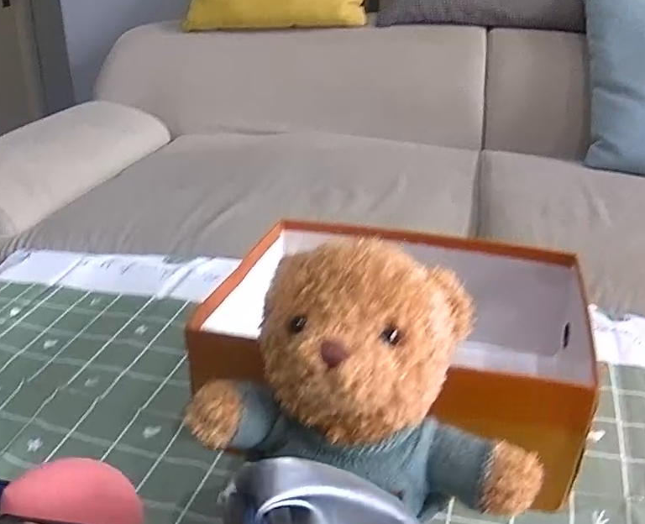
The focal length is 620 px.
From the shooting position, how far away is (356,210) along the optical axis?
0.944 meters

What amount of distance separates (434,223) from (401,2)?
690 millimetres

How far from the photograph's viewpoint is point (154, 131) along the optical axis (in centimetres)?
146.1

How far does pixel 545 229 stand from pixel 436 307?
608mm

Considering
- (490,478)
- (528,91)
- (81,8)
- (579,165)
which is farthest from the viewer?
(81,8)

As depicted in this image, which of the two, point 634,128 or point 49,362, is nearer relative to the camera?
point 49,362

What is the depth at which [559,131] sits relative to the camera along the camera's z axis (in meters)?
1.252

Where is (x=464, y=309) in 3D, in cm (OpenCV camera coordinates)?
(8.2, 2.6, 35.5)

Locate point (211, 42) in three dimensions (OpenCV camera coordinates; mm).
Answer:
(-255, -539, 1449)

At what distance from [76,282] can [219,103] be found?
2.638 ft

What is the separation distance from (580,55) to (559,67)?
5.8 cm

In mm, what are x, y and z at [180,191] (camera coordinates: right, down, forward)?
(-237, -122, 1046)

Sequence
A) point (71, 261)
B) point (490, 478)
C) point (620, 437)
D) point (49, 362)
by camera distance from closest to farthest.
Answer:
1. point (490, 478)
2. point (620, 437)
3. point (49, 362)
4. point (71, 261)

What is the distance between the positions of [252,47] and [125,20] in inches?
20.11

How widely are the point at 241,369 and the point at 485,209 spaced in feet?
2.078

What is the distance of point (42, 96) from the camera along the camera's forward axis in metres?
2.975

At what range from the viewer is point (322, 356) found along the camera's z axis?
1.012ft

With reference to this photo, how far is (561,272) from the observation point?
56.0 centimetres

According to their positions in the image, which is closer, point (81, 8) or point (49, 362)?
point (49, 362)

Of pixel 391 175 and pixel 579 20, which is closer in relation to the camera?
pixel 391 175

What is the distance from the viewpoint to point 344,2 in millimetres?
1363

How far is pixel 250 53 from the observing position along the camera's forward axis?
4.676ft

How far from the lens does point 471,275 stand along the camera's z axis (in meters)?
0.590
